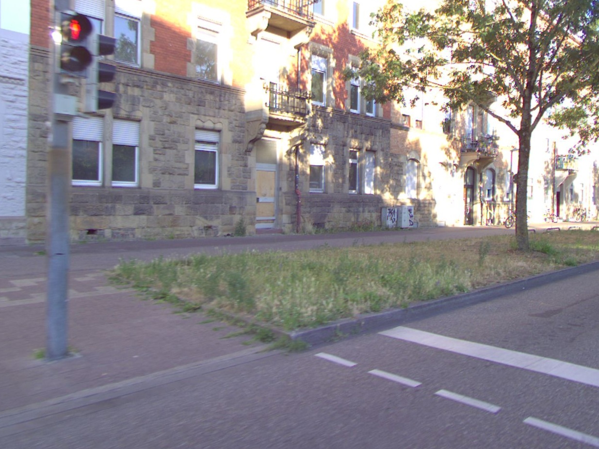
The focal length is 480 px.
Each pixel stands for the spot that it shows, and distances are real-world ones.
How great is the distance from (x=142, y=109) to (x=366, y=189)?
11137 mm

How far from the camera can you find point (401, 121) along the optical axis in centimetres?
2338

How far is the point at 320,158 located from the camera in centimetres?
1994

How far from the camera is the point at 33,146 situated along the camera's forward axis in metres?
12.5

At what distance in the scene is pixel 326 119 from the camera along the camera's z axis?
65.1 ft

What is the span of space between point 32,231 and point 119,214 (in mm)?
2301

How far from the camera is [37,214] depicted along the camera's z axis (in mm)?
12528

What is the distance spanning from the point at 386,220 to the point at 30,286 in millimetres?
16972

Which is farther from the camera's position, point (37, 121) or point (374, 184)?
point (374, 184)

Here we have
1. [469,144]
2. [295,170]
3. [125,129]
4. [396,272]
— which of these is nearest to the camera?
[396,272]

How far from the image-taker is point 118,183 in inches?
564

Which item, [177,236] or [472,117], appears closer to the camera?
[177,236]

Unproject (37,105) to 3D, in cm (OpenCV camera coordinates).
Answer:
(-687, -299, 1250)

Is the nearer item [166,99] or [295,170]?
[166,99]

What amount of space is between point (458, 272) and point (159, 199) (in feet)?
31.3

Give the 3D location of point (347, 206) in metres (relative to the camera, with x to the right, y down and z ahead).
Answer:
(2.08, -0.77, 20.87)

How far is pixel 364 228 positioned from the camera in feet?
69.3

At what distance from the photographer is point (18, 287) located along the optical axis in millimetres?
7332

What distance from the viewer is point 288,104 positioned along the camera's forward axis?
1834 centimetres

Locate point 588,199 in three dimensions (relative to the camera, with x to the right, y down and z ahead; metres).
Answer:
(25.88, -2.16, 43.07)

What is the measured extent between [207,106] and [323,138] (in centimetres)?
562

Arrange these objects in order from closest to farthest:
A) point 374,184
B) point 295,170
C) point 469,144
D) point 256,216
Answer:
1. point 256,216
2. point 295,170
3. point 374,184
4. point 469,144

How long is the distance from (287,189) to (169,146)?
16.9 ft
